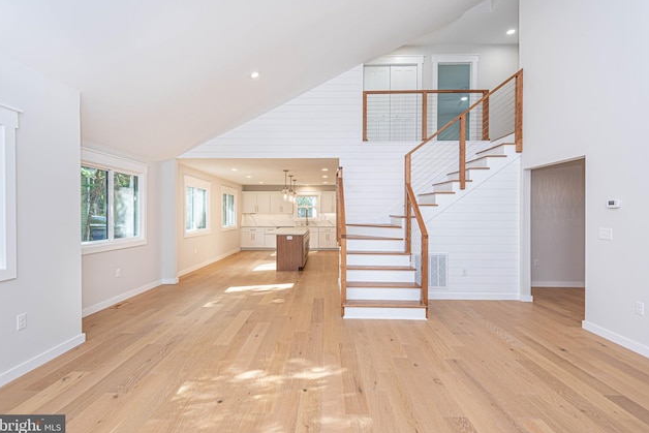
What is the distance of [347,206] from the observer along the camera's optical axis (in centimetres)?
590

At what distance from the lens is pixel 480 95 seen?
7.03m

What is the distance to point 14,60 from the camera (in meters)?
2.56

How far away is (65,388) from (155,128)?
325 centimetres

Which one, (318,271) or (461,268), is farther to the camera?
(318,271)

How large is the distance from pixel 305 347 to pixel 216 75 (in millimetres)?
3231

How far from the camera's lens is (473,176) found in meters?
4.96

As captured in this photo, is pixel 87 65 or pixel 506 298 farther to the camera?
pixel 506 298

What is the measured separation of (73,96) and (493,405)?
426cm

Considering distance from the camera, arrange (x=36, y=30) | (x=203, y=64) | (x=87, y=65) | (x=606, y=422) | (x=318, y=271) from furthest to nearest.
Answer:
1. (x=318, y=271)
2. (x=203, y=64)
3. (x=87, y=65)
4. (x=36, y=30)
5. (x=606, y=422)

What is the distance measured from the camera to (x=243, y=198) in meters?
11.5

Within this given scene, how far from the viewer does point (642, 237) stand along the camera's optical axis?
303cm

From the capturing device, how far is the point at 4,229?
2510mm

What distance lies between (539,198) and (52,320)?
22.5 ft

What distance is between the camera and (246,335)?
136 inches

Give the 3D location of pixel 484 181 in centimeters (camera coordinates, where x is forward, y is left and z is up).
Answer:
(496, -235, 52)

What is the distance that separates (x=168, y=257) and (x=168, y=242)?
0.28 m

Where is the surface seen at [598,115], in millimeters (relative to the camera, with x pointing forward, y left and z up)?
(3458, -2818, 1040)

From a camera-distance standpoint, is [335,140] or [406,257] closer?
[406,257]

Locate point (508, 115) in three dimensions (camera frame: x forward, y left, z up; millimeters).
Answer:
(6956, -3811, 2092)

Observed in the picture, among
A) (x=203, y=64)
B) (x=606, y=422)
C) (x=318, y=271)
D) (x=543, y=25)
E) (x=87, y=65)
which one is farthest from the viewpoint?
(x=318, y=271)

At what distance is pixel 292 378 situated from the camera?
2533 mm

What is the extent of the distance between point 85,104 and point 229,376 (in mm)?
3033
